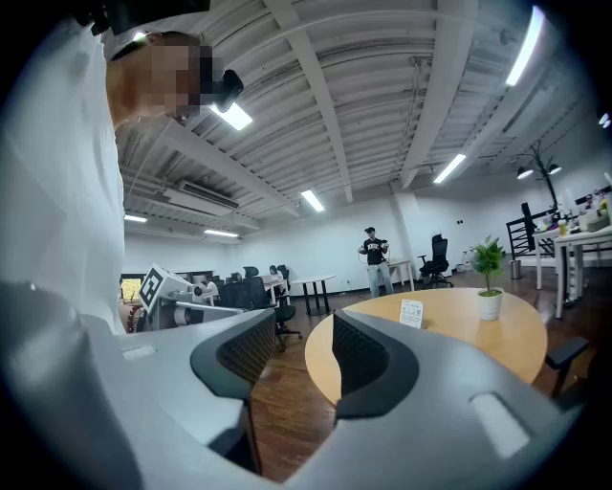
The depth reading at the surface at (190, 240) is 4.62 metres.
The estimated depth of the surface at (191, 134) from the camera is 1.40 metres.
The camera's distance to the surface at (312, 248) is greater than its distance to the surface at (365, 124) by 2.81 metres.
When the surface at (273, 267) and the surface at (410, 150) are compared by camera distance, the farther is the surface at (273, 267).
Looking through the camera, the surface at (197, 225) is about 4.53 metres away.
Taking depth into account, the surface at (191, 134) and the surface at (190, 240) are 4.49 metres apart.
